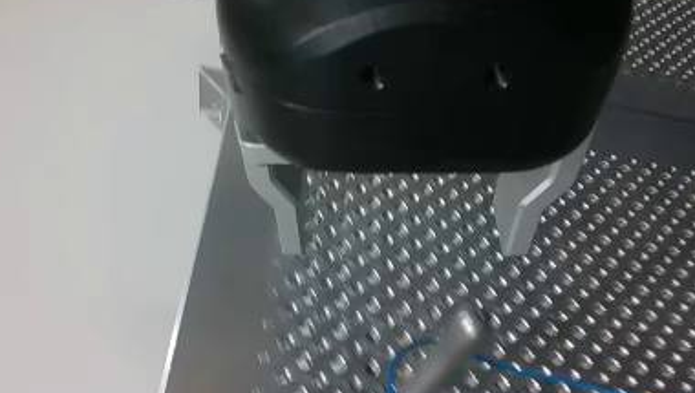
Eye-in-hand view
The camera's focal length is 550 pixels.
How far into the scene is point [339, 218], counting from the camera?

38.2 centimetres

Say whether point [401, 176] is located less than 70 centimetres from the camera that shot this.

yes

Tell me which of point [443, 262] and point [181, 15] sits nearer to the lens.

point [443, 262]

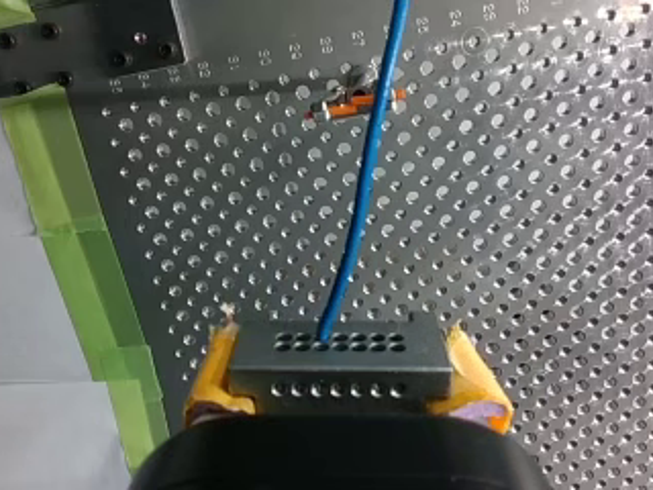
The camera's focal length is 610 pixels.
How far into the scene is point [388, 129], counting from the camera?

40.1 centimetres

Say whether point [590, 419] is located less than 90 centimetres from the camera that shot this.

yes

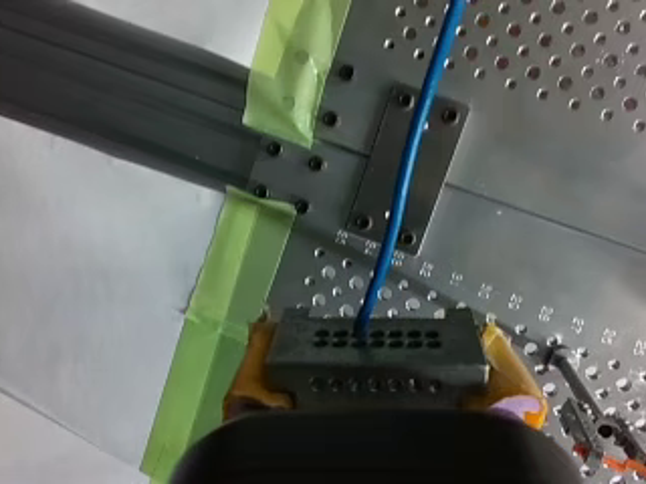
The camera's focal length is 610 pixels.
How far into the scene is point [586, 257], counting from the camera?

36.8 centimetres

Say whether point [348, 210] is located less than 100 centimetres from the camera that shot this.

yes

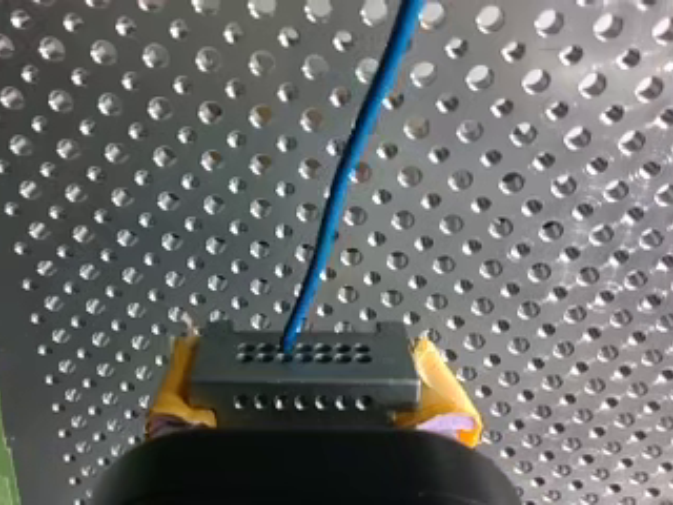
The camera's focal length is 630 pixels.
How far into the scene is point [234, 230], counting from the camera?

27.6 centimetres

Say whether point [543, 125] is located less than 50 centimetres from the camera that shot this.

yes

